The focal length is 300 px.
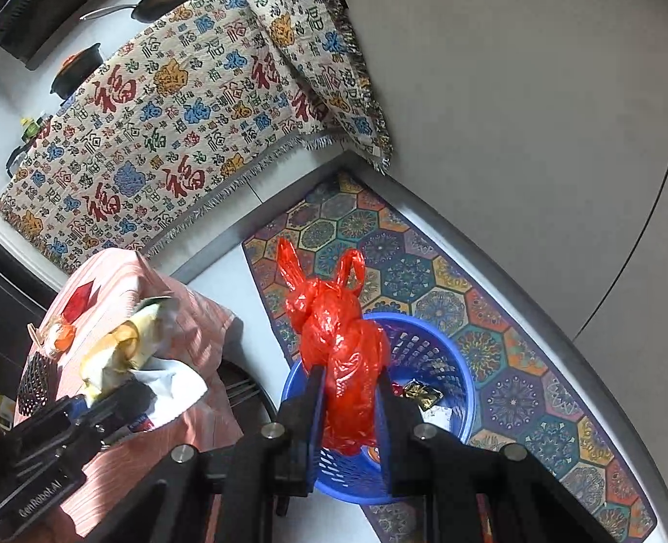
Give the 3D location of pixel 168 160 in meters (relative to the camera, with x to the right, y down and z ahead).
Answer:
(-0.476, -0.327, 0.722)

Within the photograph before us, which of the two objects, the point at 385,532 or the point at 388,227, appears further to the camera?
the point at 388,227

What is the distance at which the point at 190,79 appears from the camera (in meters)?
0.60

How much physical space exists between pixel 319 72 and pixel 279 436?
0.69 meters

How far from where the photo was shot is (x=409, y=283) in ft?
2.34

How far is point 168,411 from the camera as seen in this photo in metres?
0.14

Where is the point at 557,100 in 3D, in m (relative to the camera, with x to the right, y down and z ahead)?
(0.224, -0.183, 0.204)

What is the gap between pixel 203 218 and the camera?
915 mm

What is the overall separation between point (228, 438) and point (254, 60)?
876 millimetres

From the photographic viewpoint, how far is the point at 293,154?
913 mm

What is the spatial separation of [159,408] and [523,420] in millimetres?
588

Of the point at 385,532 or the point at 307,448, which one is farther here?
the point at 385,532

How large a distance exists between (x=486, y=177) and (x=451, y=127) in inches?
3.88

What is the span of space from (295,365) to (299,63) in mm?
651

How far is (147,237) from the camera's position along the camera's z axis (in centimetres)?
82.9

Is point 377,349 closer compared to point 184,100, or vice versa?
point 377,349

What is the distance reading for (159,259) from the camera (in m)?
0.92

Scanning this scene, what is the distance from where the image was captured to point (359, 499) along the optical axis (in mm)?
268

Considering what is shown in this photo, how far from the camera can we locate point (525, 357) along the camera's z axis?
0.50 meters

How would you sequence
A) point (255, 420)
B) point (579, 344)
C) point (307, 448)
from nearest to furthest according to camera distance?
point (307, 448) < point (579, 344) < point (255, 420)

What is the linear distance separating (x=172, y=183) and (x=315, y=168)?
1.570ft

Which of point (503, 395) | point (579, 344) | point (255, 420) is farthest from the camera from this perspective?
point (255, 420)

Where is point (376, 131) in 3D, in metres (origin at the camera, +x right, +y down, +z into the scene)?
(0.093, -0.317, 0.619)
